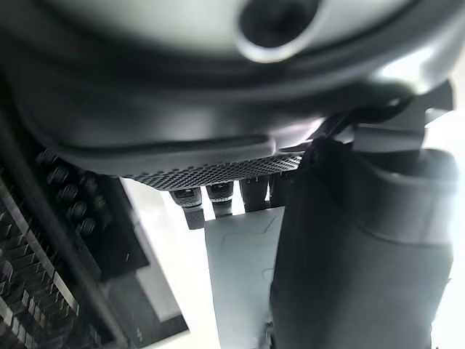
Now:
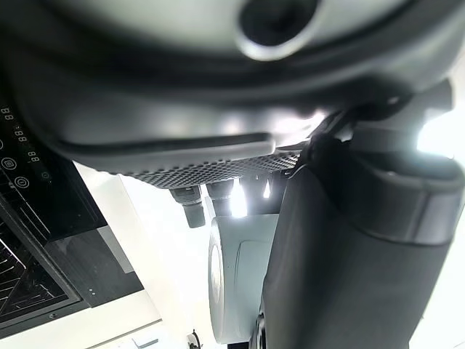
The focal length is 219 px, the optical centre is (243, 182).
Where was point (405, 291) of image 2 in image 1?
moved
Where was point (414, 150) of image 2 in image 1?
moved
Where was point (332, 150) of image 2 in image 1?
on the gripper
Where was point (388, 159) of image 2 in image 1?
on the gripper
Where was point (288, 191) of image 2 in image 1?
on the gripper
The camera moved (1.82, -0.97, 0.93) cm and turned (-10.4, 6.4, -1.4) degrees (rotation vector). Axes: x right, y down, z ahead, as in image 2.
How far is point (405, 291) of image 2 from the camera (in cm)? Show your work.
In image 1: it moved, so can't triangulate
Estimated depth ≈ 6.0 cm
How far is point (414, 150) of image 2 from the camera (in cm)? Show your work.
In image 1: it moved, so can't triangulate
Estimated depth ≈ 5.5 cm
